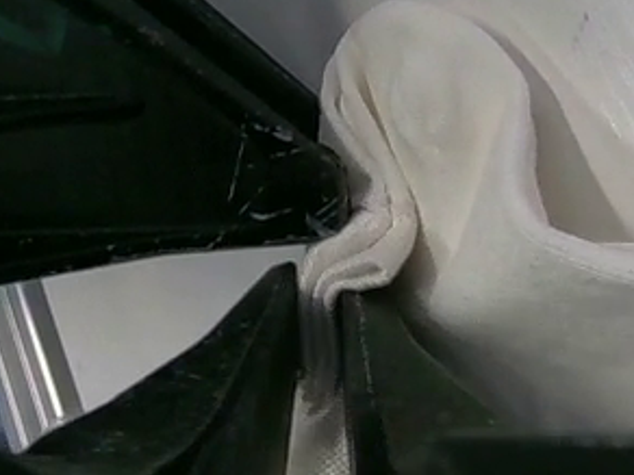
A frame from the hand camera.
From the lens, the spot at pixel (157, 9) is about 14 cm away.
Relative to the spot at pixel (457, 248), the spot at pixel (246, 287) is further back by 6 cm.
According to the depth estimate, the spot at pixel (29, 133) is 13 cm from the camera.
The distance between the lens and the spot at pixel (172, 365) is 10 cm.
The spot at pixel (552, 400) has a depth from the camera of 12 cm.
